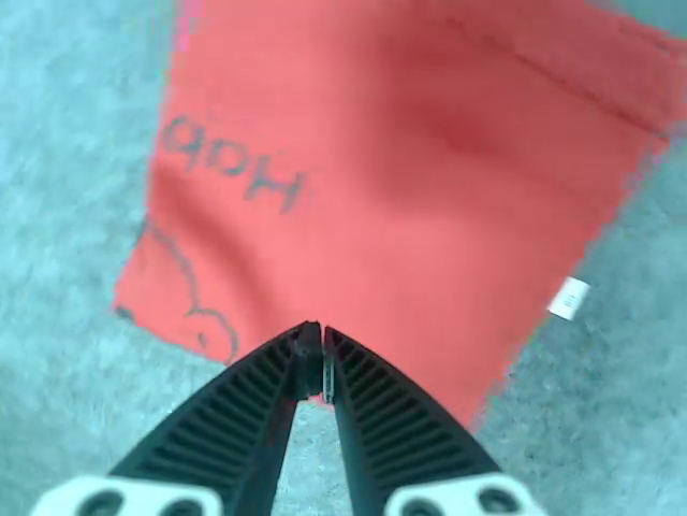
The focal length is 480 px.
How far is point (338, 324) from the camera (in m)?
0.203
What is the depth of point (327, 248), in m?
0.191
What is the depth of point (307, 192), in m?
0.184
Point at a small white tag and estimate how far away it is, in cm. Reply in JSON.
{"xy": [568, 298], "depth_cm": 19.5}
